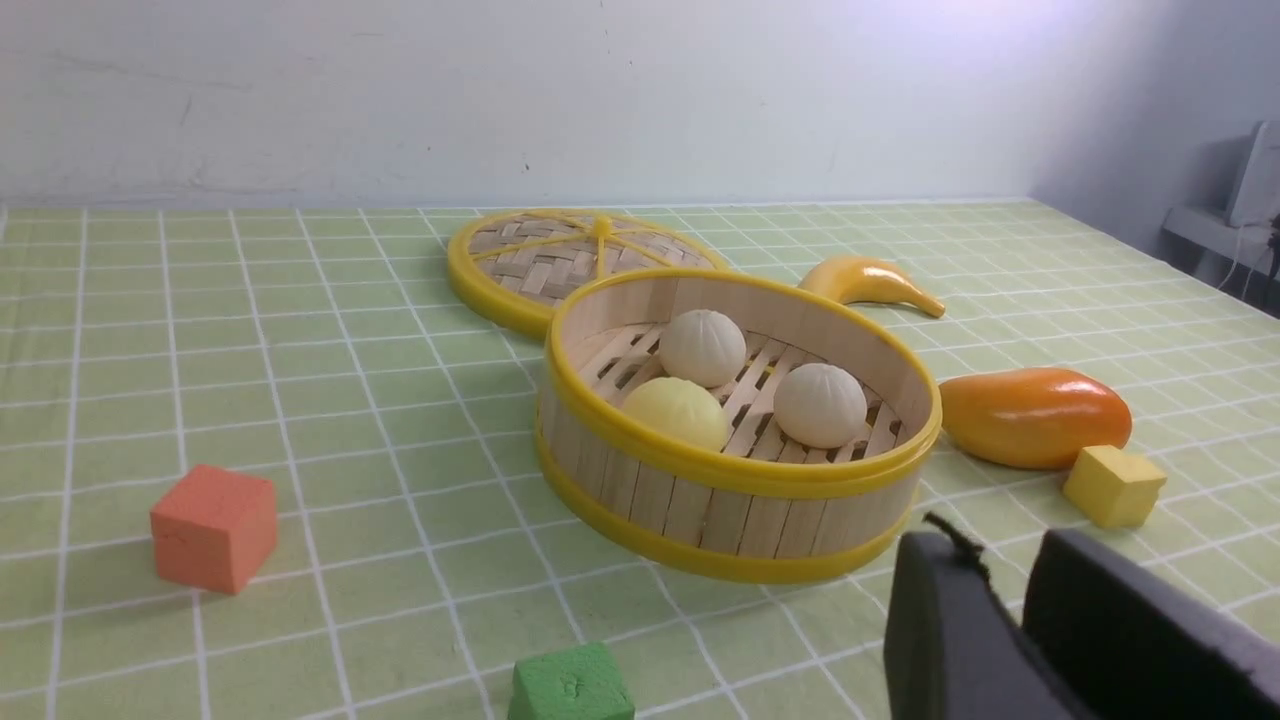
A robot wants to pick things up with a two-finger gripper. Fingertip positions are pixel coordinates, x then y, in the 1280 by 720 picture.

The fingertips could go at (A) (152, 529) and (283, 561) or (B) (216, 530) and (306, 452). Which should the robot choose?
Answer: A

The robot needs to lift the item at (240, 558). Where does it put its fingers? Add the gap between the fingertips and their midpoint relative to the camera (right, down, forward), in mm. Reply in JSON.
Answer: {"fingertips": [[140, 512], [322, 545]], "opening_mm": 79, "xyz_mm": [-178, 68, 392]}

